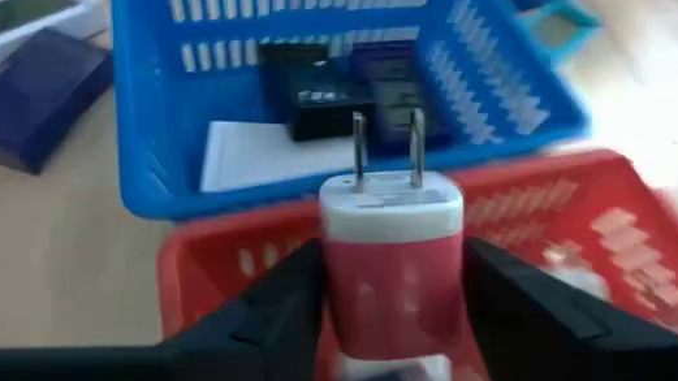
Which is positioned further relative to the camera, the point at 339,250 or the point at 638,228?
the point at 638,228

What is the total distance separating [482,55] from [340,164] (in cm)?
8.2

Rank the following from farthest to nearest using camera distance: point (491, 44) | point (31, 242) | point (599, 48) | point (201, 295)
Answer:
point (599, 48) > point (491, 44) > point (31, 242) > point (201, 295)

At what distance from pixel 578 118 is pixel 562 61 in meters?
0.114

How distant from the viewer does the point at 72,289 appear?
0.151m

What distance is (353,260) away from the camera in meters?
0.084

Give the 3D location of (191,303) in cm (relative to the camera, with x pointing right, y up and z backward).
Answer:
(-3.5, -2.7, -10.4)

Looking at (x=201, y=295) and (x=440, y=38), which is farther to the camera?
(x=440, y=38)

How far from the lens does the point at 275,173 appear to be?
0.165 m

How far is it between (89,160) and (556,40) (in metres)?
0.252

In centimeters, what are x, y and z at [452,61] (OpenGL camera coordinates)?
(5.5, 6.2, -20.2)

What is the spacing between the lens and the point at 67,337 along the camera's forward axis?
5.64 inches

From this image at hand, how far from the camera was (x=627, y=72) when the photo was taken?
0.258 meters

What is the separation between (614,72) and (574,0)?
0.072m

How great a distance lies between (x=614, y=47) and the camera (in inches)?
10.67

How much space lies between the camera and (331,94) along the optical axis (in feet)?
0.573

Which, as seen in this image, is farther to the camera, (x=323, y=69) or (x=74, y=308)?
(x=323, y=69)

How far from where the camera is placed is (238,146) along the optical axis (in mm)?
170

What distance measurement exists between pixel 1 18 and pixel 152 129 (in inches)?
4.62

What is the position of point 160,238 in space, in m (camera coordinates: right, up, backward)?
(-0.068, -0.018, -0.165)

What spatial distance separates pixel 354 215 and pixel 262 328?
2.9cm

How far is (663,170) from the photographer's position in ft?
0.715

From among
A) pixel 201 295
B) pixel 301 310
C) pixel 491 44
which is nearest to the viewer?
pixel 301 310
